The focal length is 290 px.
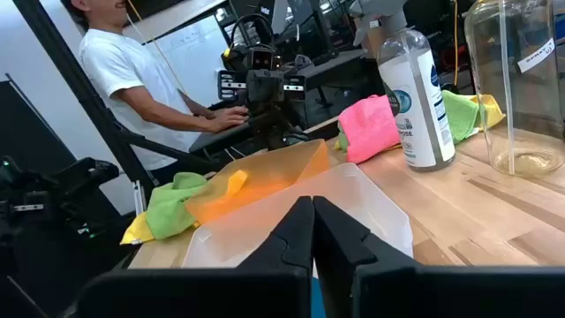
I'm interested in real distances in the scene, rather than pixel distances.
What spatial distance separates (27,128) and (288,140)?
9.369 ft

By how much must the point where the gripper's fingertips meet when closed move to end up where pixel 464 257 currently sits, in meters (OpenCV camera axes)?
(0.166, 0.078, 0.174)

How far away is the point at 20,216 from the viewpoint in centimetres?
63.6

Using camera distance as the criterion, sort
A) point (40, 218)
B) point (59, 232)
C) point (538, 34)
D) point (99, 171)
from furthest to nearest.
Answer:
point (99, 171) > point (59, 232) > point (40, 218) > point (538, 34)

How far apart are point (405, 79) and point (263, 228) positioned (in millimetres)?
294

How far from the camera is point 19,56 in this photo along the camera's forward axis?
2.765 m

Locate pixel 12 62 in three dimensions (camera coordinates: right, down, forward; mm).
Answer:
(-2656, -946, 2746)

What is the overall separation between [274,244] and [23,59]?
3878 millimetres

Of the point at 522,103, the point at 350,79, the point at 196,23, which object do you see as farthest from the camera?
the point at 196,23

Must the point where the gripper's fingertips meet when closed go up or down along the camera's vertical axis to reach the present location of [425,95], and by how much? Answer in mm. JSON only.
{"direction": "up", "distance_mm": 108}

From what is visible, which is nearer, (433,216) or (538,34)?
(538,34)

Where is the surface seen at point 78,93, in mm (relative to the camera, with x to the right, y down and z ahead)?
(-490, -157, 663)

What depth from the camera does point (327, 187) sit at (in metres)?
0.431

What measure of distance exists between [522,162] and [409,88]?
16.2 cm

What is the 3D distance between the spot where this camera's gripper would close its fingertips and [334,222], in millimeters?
27

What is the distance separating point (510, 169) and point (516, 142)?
1.50 inches

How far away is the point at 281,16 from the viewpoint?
10.682ft

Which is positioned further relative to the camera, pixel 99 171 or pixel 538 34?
pixel 99 171

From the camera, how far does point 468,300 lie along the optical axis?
1.39 inches

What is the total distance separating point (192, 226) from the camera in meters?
0.603

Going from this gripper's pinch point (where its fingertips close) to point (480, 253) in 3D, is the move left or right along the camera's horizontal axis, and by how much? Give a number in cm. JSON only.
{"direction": "right", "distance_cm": 18.0}

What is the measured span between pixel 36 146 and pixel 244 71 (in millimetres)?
2819

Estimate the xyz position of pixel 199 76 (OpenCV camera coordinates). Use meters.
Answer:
(-1.083, -1.025, 3.496)

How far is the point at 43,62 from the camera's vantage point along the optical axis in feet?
9.368

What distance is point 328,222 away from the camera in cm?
8.3

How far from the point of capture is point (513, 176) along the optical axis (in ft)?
1.176

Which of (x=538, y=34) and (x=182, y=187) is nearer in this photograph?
(x=538, y=34)
